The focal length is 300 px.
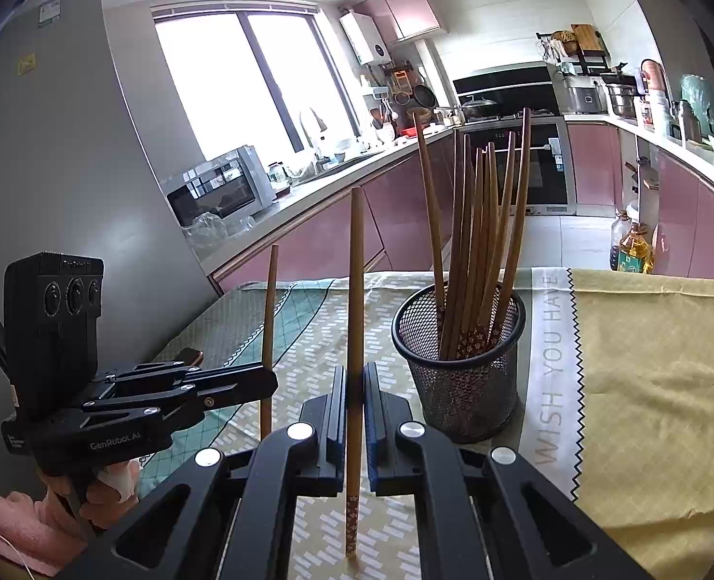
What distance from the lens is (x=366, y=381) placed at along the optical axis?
0.105 metres

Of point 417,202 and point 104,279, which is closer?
point 104,279

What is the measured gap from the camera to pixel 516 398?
0.649 feet

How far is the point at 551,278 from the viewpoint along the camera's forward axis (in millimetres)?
293

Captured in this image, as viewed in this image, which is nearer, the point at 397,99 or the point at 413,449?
the point at 413,449

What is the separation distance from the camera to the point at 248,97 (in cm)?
140.6

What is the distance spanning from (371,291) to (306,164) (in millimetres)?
1336

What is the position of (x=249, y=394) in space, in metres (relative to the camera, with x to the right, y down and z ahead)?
(-0.057, 0.056, 0.143)

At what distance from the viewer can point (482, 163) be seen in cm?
19.5

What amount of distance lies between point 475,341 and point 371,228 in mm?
1085

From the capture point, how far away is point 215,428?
0.959 feet

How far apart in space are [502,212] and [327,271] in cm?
87.5

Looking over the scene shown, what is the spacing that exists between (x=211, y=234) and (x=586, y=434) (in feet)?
2.679

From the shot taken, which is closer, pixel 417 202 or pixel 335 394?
pixel 335 394

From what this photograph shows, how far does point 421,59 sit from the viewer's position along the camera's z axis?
2101 millimetres

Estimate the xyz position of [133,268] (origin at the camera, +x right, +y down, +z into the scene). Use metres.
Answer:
(-0.449, -0.049, 0.472)

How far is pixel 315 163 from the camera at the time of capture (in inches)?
61.37
